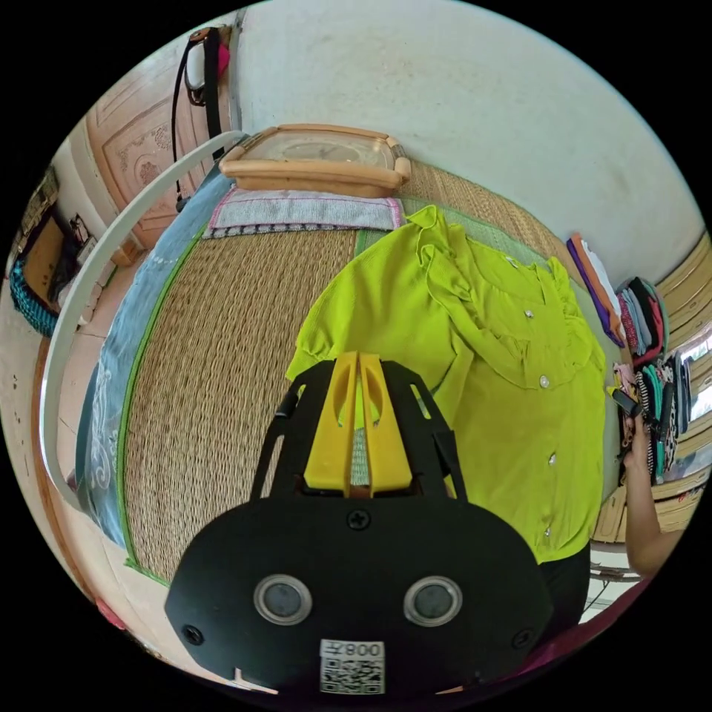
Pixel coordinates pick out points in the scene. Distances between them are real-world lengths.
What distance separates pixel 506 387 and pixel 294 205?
1.918ft

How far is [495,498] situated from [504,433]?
123mm

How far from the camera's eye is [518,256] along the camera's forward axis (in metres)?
0.51

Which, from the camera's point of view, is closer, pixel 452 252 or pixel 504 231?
pixel 452 252

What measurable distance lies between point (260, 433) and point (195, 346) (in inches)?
7.08

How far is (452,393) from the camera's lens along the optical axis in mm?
313

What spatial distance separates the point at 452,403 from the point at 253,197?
1.971 feet

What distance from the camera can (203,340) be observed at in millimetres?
285

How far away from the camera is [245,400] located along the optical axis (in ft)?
0.90

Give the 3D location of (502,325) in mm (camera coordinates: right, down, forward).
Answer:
(315, -81, 388)

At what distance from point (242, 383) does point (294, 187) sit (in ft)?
1.55

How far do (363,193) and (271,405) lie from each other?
0.51 metres

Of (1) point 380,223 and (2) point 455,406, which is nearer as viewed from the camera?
(2) point 455,406

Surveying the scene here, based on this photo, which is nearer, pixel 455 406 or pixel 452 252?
pixel 455 406

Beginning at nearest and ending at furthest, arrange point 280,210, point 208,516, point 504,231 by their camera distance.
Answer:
point 208,516
point 280,210
point 504,231

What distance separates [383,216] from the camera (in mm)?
391

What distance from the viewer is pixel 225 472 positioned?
237mm

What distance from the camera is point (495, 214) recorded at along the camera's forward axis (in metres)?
0.56

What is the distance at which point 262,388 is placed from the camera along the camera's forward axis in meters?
0.29

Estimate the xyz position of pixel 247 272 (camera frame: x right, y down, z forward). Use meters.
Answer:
(-0.207, -0.167, 0.335)

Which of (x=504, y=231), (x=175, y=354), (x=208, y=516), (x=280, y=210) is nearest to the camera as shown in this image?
(x=208, y=516)

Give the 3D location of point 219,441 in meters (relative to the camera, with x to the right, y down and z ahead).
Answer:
(-0.200, 0.114, 0.249)

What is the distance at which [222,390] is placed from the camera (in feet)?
0.89
